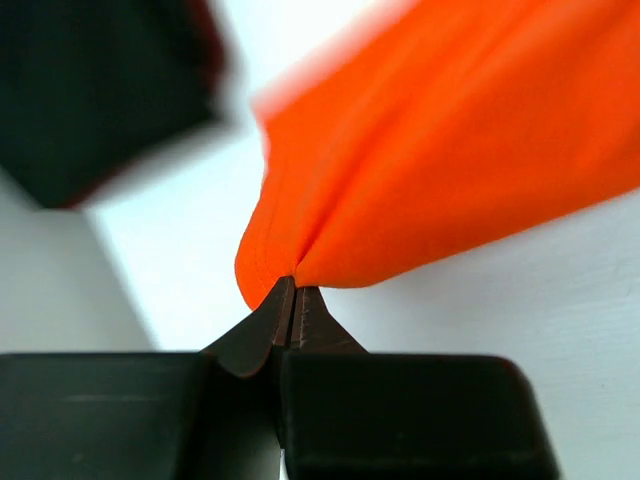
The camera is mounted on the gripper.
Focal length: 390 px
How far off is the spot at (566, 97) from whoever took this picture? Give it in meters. 0.221 m.
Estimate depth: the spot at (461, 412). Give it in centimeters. 3.1 cm.
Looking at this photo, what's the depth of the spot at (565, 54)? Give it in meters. 0.214 m.
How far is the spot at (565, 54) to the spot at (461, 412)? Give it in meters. 0.252 m.
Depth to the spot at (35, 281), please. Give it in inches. 15.4 in.
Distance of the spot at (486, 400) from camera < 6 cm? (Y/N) Y.
